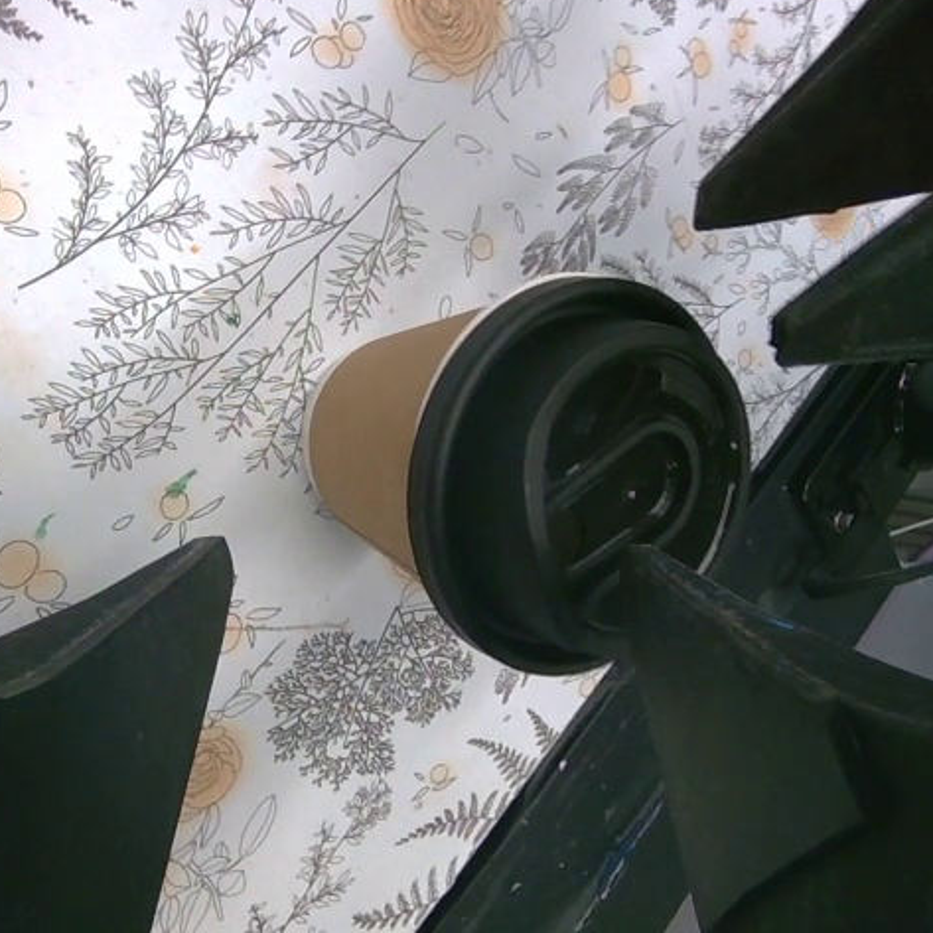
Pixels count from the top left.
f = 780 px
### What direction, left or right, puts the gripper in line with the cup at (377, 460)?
Left

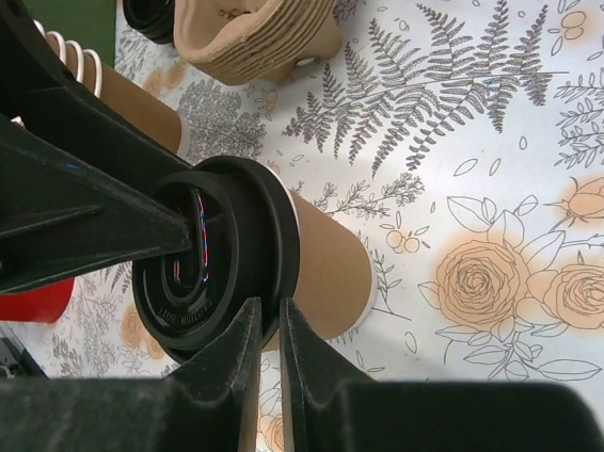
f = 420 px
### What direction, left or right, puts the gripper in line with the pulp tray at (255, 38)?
Left

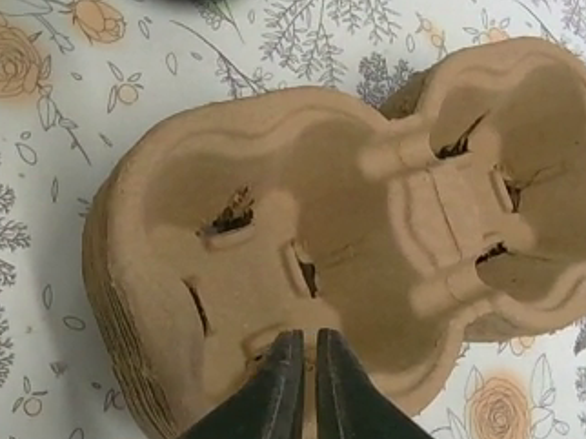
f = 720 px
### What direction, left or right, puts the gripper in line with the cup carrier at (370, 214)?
Right

